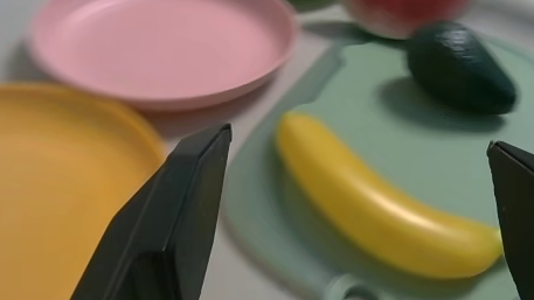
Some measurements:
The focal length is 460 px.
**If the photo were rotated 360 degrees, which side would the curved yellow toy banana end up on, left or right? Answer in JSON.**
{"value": "right"}

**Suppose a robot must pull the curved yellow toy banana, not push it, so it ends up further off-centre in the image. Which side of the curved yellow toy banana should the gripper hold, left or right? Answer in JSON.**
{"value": "right"}

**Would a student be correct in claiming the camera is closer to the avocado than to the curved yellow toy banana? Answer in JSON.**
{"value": "no"}

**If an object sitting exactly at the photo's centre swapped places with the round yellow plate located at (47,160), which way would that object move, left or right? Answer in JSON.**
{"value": "left"}

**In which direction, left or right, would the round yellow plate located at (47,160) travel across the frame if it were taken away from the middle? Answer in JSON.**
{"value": "left"}

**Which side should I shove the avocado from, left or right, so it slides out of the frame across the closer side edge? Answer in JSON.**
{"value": "left"}

